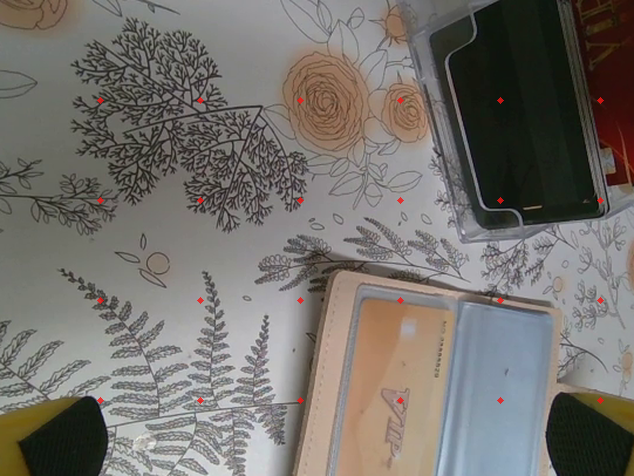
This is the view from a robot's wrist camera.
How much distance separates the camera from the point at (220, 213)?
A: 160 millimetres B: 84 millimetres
A
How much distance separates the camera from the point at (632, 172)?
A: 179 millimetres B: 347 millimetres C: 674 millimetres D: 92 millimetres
A
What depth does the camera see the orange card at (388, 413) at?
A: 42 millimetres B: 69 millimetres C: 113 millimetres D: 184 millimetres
D
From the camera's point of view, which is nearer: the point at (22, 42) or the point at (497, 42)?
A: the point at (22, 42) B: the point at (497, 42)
A
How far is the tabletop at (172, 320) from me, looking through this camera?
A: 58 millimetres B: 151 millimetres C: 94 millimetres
B
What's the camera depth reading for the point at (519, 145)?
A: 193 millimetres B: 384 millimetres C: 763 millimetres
A
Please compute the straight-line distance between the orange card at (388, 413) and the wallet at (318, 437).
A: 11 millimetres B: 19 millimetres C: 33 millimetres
C
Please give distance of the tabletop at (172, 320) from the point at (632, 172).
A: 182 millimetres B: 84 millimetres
A
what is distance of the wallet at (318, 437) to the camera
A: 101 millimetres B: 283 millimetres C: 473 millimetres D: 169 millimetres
D
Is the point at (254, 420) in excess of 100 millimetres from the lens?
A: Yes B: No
A
